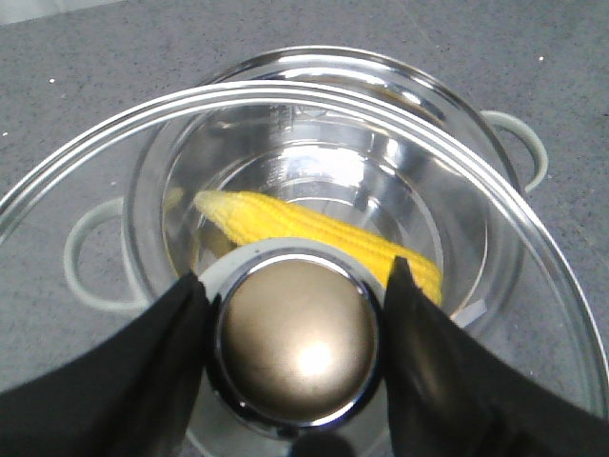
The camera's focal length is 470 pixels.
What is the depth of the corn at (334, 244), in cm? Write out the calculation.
True size ≈ 17.7 cm
Endpoints: (194, 202), (440, 276)
Apparent size = sqrt((440 - 194)^2 + (276 - 202)^2) = 257 px
Distance from the camera = focal length * true size / apparent size = 470 * 17.7 / 257 = 32.4 cm
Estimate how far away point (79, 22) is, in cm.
55.0
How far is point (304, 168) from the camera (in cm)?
38.0
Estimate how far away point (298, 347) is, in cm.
10.7
